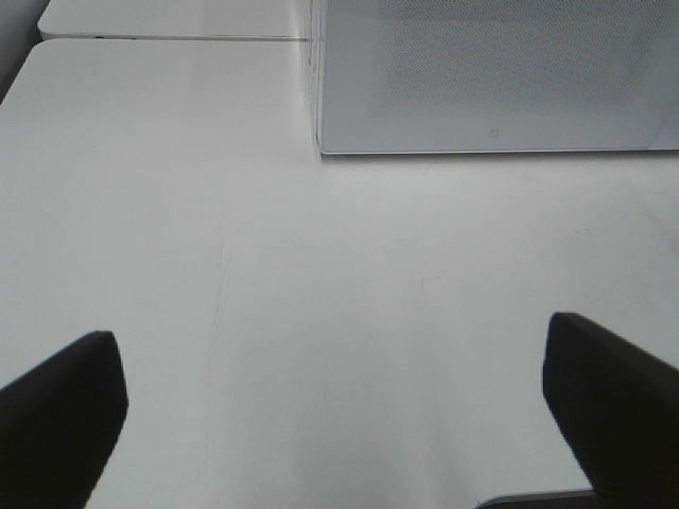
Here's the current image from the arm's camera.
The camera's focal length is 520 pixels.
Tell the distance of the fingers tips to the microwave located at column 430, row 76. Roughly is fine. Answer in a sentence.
The distance from the fingertips to the microwave is 39 centimetres.
